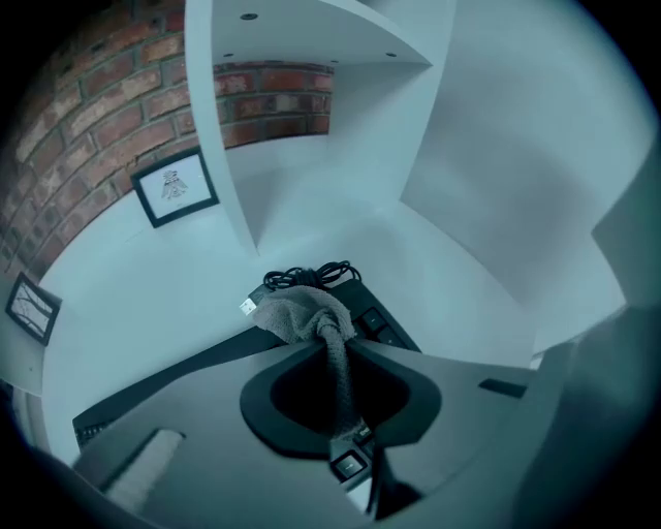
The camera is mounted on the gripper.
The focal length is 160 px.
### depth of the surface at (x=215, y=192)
~23.7 cm

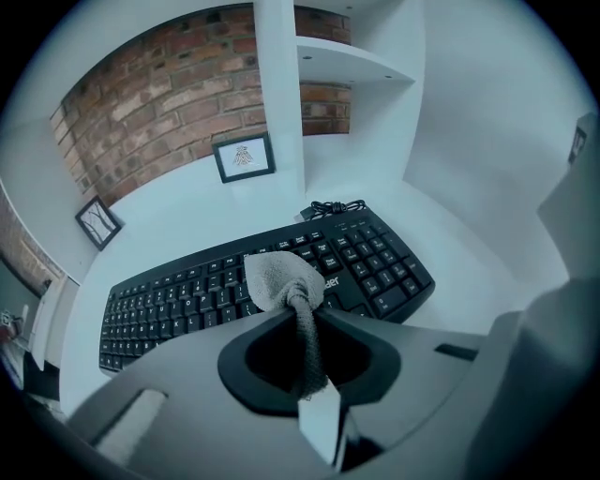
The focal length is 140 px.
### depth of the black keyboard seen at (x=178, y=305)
~11.3 cm

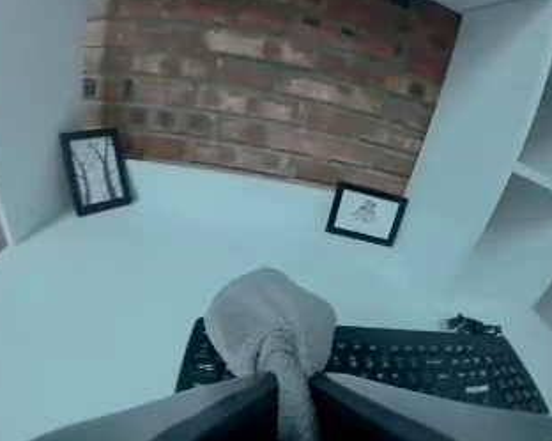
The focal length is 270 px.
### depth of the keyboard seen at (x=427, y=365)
~25.5 cm

